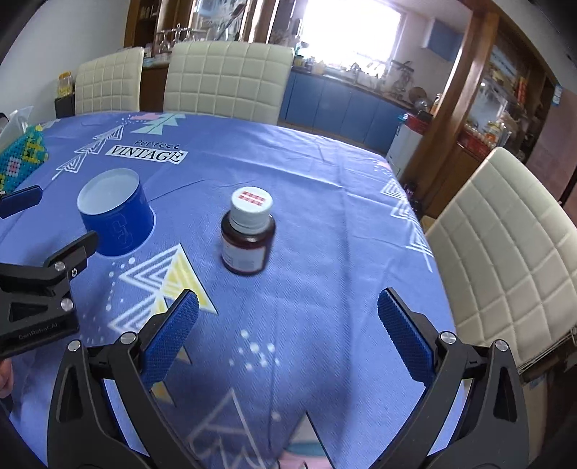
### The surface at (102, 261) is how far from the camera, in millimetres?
The surface at (102, 261) has a depth from the camera of 159 millimetres.

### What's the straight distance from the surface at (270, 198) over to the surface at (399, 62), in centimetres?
The segment joining the surface at (270, 198) and the surface at (399, 62) has a length of 360.9 centimetres.

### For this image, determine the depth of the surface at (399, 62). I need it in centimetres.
The range from the camera to the surface at (399, 62) is 223.6 centimetres.

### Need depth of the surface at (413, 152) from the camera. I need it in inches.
In camera coordinates, the surface at (413, 152) has a depth of 63.9 inches.

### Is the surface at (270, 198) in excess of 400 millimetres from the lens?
no

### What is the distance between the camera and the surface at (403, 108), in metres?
Measured from the camera, the surface at (403, 108) is 2.415 metres away.

